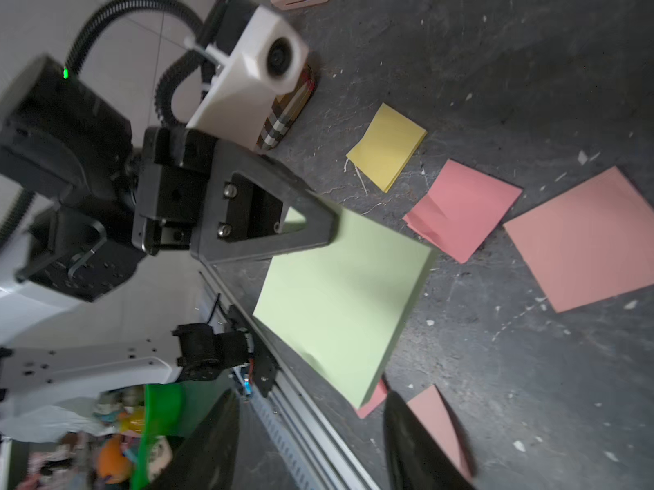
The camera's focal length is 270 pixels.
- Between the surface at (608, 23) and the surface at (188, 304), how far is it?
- 90.1 centimetres
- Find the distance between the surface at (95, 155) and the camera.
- 17.1 centimetres
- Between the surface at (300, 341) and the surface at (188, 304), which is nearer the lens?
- the surface at (300, 341)
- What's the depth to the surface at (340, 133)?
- 41.1 centimetres
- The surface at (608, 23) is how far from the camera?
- 22.1 centimetres
